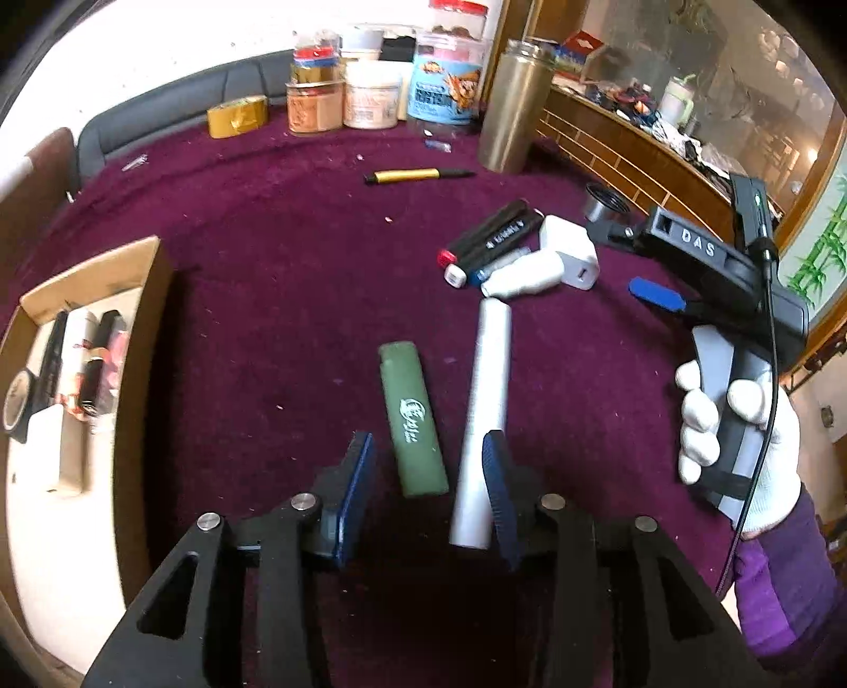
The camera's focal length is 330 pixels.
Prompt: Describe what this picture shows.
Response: A black gripper reaches over a dark purple cloth-covered surface holding a green case, a silvery-white tube, markers, jars, a metal flask and an open box, while a white-gloved hand at the right holds another gripper device.

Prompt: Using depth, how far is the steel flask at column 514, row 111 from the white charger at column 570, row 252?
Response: Best guess: 20.1 centimetres.

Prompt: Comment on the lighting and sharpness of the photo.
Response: The scene is fairly well lit and mostly clear, with a very bright area at the upper left.

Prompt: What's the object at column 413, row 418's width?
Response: Close to 2.0 centimetres.

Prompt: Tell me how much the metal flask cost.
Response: I can't tell its price from the photo.

